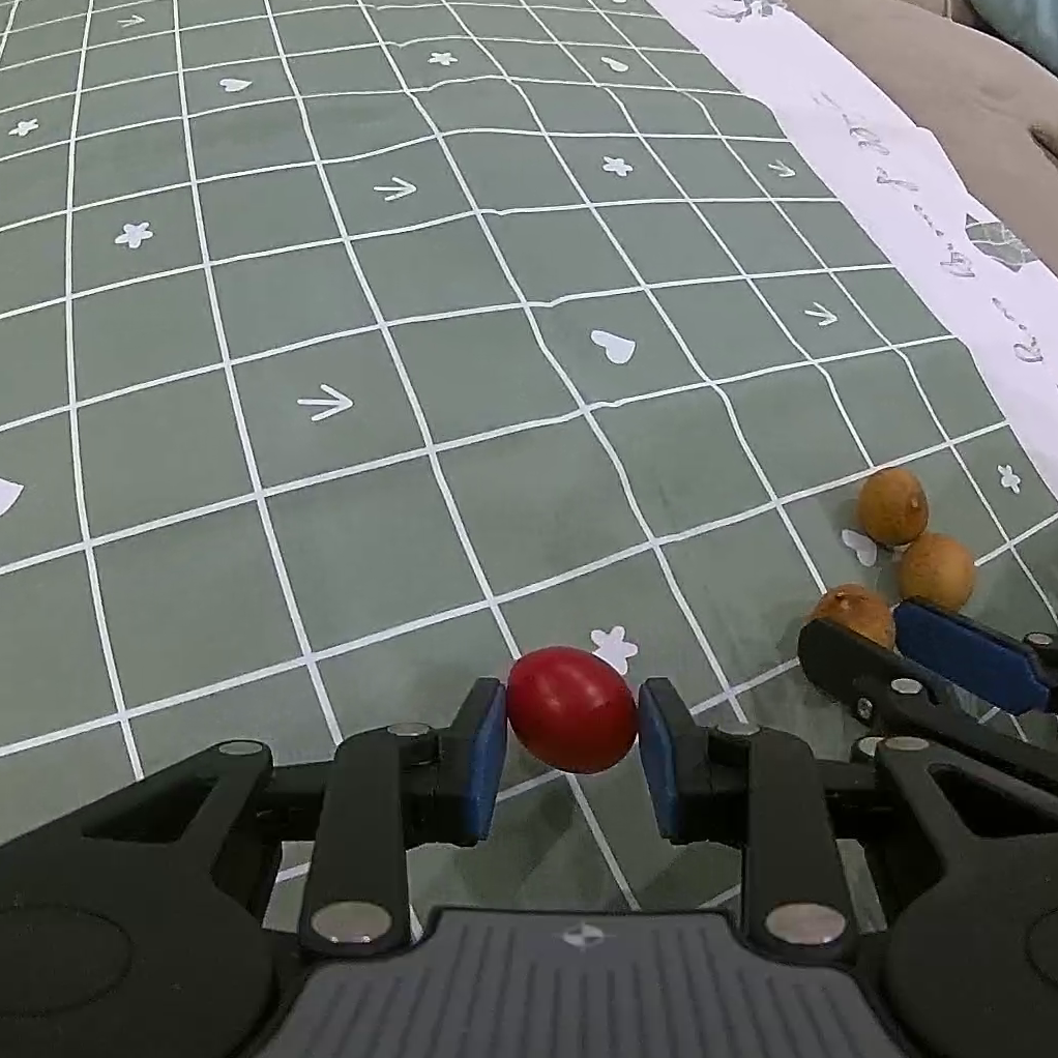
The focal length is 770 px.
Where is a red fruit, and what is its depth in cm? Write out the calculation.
Location: (567, 699)
Edges: (571, 648), (571, 771)
Size in the image = 771 - 648 = 123 px
Physical size ≈ 2.4 cm
Distance from the camera = focal length · physical size / size in the image = 770 · 2.4 / 123 = 15.0 cm
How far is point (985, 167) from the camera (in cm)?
45.0
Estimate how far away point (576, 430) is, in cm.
23.2
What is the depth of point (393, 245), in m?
0.251
